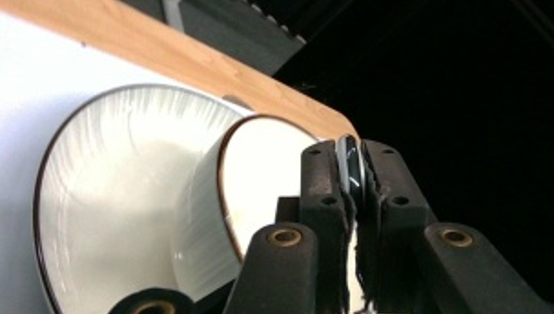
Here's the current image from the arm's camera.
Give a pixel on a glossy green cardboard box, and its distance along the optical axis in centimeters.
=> No glossy green cardboard box in this image.
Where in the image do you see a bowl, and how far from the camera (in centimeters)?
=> <261, 172>, 19.1 cm
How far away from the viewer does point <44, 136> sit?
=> 18.7 cm.
